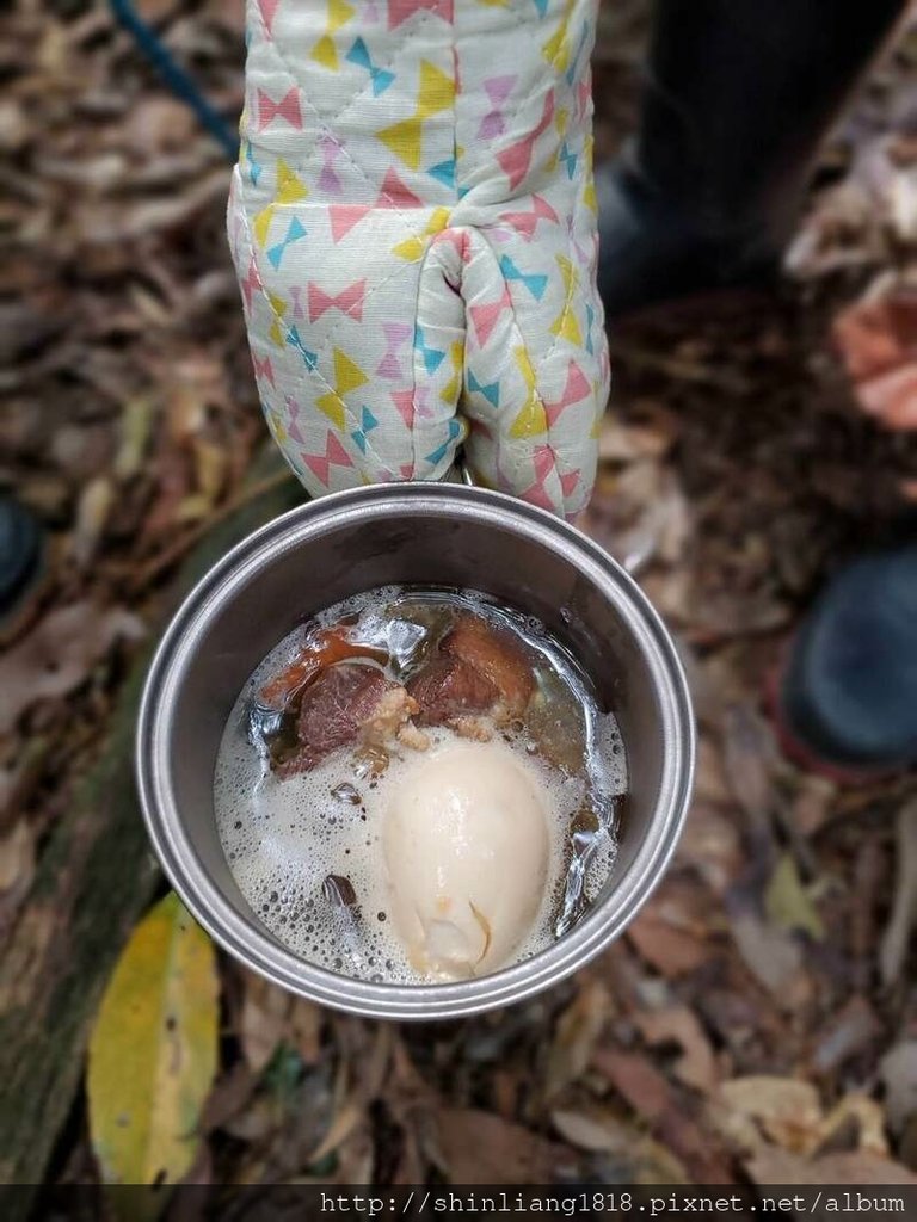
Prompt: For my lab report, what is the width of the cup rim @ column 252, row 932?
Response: roughly 116 mm

